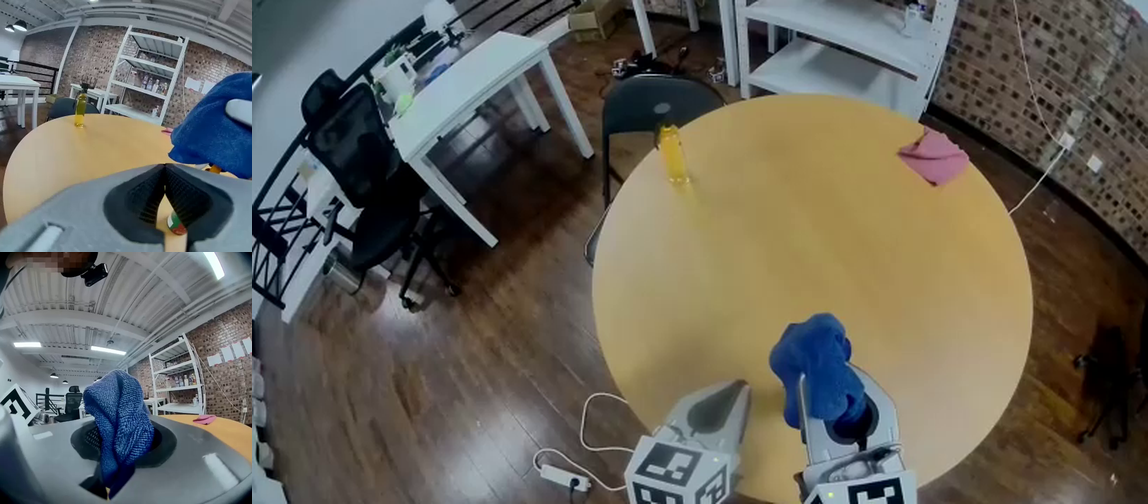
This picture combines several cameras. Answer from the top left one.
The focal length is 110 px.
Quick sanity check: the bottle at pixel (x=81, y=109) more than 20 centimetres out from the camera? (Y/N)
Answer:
Y
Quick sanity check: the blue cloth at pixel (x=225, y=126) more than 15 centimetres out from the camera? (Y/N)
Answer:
N
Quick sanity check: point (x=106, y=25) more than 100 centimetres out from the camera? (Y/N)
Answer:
Y
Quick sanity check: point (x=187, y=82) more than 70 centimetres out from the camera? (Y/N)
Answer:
Y
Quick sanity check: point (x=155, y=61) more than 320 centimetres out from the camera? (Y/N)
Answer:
N
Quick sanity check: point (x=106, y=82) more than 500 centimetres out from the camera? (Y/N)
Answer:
N
